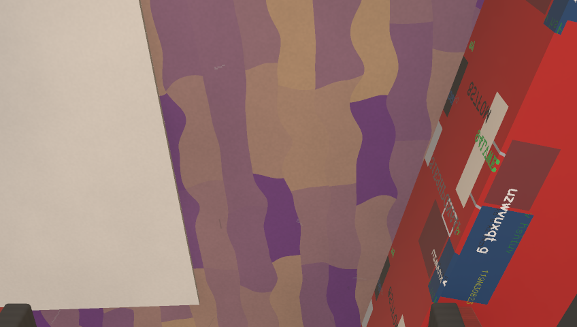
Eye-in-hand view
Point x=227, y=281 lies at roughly 6.9in from the camera.
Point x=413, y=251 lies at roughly 5.7in from the camera.
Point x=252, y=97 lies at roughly 5.6in from the camera.
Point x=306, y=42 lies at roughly 5.3in from the camera.
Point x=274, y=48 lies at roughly 5.4in from the camera.
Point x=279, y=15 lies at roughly 5.2in from the camera.
